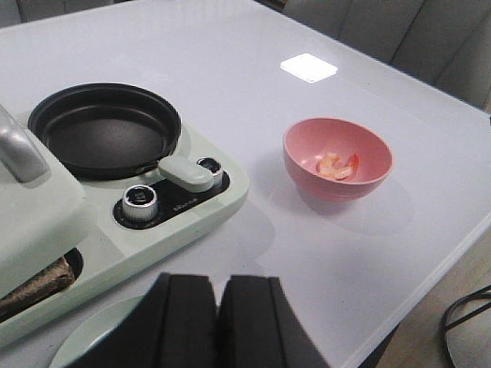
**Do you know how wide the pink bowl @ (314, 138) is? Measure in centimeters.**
In reality, the pink bowl @ (314, 138) is 13.6 centimeters wide.

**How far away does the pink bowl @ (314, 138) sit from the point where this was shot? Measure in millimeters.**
The pink bowl @ (314, 138) has a depth from the camera of 618 millimeters.

